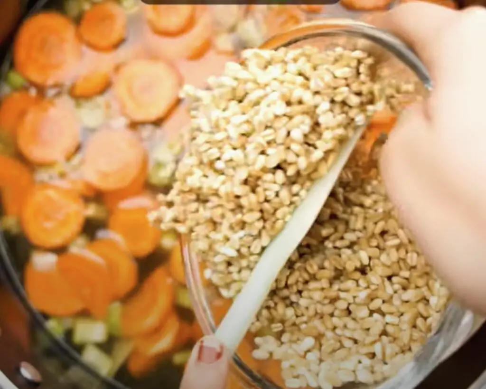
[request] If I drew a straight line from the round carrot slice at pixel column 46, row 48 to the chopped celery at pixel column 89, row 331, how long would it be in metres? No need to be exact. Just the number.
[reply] 0.12
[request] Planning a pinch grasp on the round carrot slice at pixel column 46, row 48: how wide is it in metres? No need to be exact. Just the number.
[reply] 0.03
